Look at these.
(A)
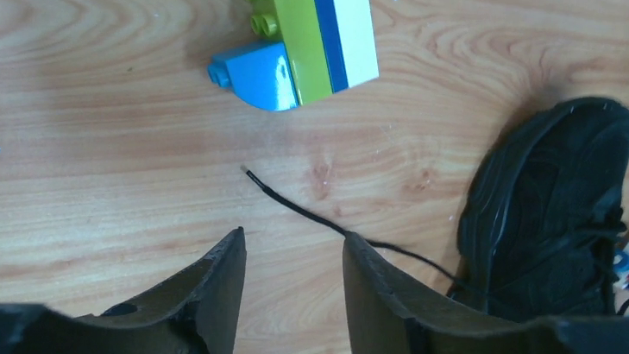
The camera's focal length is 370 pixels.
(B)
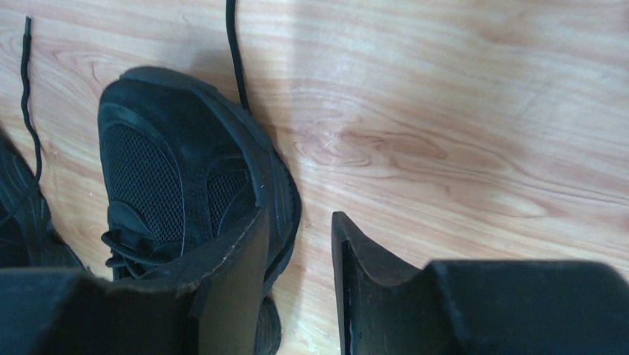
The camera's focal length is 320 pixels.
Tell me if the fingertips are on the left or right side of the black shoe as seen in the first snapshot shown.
Left
